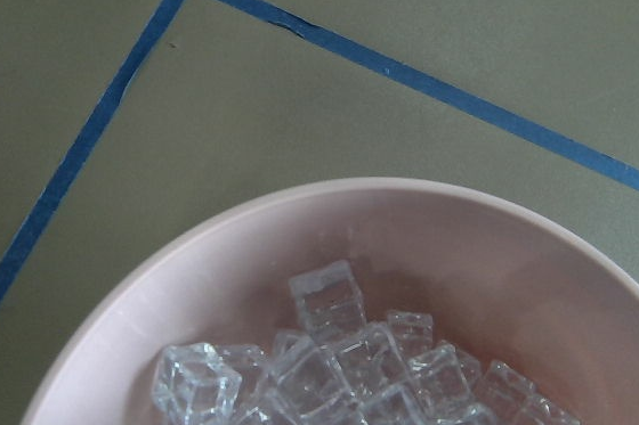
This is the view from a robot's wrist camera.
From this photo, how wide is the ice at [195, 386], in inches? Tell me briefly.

The ice at [195, 386]: about 1.1 inches.

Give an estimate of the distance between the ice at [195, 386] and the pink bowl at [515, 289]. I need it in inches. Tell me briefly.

Best guess: 4.6 inches.

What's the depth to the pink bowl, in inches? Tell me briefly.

It's roughly 7.1 inches from the lens.

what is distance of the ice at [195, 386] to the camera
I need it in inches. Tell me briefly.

7.4 inches or so.

